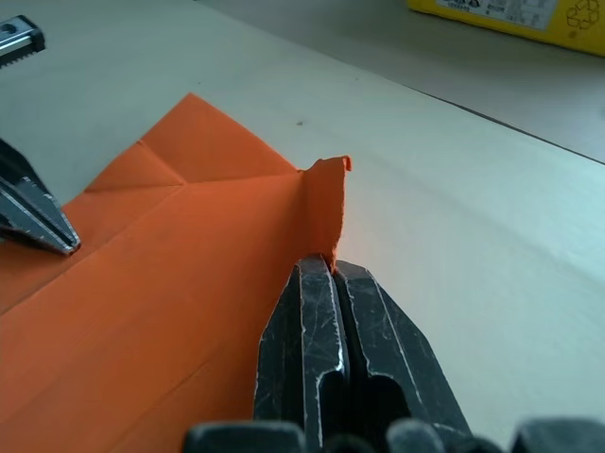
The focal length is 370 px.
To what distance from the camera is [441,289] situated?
0.107 metres

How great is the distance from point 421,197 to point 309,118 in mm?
64

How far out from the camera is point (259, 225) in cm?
12.8

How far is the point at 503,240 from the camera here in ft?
0.377

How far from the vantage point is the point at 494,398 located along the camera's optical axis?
8.8cm

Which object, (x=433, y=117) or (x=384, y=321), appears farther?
(x=433, y=117)

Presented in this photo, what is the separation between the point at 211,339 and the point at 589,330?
0.100 meters

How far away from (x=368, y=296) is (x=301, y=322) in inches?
0.59

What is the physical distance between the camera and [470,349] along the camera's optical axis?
3.75 inches

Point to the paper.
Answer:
(328, 202)

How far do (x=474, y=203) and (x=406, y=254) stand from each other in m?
0.033

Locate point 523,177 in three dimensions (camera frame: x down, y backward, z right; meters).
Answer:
(-0.016, -0.131, 0.078)

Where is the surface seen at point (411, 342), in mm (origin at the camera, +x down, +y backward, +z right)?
(21, -64, 19)

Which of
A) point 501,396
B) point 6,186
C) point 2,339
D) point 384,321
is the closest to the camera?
point 384,321

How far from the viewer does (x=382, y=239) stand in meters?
0.118

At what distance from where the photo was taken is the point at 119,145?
175 mm

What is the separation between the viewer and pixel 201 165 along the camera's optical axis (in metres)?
0.153

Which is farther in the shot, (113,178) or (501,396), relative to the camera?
(113,178)
